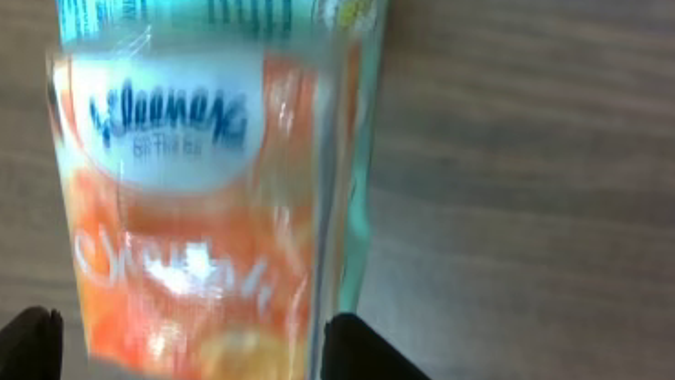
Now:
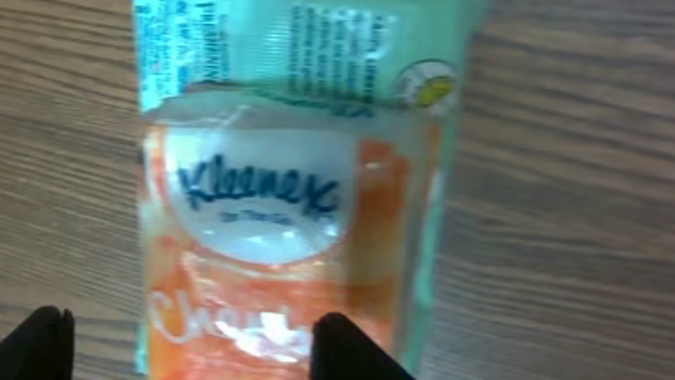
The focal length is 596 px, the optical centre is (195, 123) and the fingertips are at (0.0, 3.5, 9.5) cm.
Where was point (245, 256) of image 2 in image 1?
[160, 188]
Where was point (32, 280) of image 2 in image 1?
out of view
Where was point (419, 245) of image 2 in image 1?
[340, 169]
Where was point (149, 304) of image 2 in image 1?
[74, 247]
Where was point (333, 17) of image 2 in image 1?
out of view
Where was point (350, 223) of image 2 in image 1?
[260, 145]
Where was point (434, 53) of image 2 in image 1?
out of view
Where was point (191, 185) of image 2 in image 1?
[101, 119]
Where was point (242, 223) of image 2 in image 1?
[155, 155]
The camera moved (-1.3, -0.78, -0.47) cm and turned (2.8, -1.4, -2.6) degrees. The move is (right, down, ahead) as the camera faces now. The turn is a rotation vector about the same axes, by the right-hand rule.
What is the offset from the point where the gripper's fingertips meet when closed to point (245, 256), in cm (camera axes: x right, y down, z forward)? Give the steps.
Same point in image 1: (160, 188)
Lens distortion: small
With the camera's turn undone = (160, 188) rotated by (-2.8, 1.4, 2.6) degrees = (171, 216)
Disparity in x = 171 - 245 = -74 px
Pixels from centre = 171 - 195 = -24 px
Depth = (focal length * move right - pixels from centre * move ahead) / disparity = (596 * (-1.3) - (-24) * (-0.47)) / (-74) = (-774.8 - 11.28) / (-74) = -786.08 / (-74) = 10.6 cm
Right of the camera = (x - centre x) * depth / focal length = (245 - 195) * 10.6 / 596 = 0.9 cm
Down from the camera = (y - centre y) * depth / focal length = (256 - 123) * 10.6 / 596 = 2.4 cm
Offset = (right, down, depth) - fingertips = (0.9, 2.4, 10.6) - (0.0, 3.5, 9.5) = (0.9, -1.1, 1.1) cm
Between the fingers? maybe
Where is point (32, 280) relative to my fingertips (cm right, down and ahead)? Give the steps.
Same point in image 1: out of view, so can't triangulate
Estimated depth: about 30.4 cm
Right of the camera = (x - centre x) * depth / focal length = (32 - 195) * 30.4 / 596 = -8.3 cm
Down from the camera = (y - centre y) * depth / focal length = (280 - 123) * 30.4 / 596 = 8.0 cm
Offset = (right, down, depth) - fingertips = (-8.3, 8.0, 30.4) - (0.0, 3.5, 9.5) = (-8.3, 4.5, 20.9) cm
Between the fingers? no
